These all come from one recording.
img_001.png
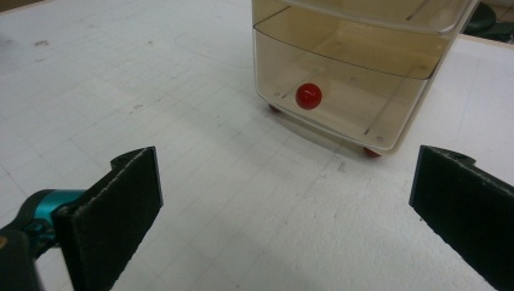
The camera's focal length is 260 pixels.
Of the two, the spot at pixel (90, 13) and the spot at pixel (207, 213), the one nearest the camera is the spot at pixel (207, 213).
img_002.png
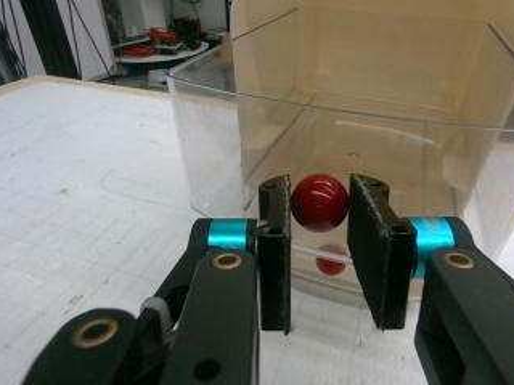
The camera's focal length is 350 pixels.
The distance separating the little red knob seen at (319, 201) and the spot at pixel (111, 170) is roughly 323 millimeters.
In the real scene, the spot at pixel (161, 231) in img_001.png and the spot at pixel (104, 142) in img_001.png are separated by 107 millimeters, point to point.
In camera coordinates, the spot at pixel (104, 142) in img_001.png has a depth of 224 millimeters.
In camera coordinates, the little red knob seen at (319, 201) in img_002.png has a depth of 106 millimeters.
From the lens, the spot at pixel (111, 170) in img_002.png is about 379 millimeters away.
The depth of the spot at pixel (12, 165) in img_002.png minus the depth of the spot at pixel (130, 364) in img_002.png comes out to 339 millimeters.
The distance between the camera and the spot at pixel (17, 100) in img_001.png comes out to 272 millimeters.
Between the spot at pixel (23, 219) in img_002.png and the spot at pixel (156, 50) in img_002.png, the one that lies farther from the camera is the spot at pixel (156, 50) in img_002.png.
